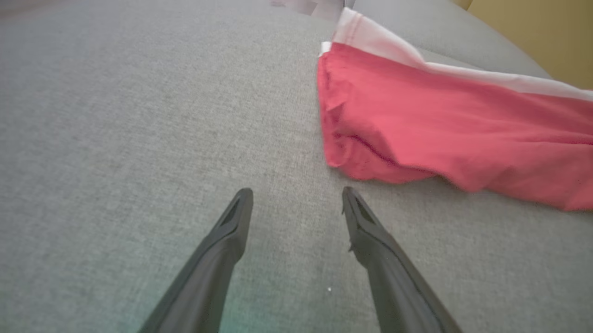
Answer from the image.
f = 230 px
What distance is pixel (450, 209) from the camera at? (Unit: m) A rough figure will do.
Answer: 0.13 meters.
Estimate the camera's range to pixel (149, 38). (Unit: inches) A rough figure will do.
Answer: 7 inches.
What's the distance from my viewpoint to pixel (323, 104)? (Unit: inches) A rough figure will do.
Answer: 6 inches.
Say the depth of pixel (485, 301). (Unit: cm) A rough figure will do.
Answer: 11 centimeters.
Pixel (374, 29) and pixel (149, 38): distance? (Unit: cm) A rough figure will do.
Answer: 19 centimeters.
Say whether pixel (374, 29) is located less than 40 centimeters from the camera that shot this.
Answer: Yes.
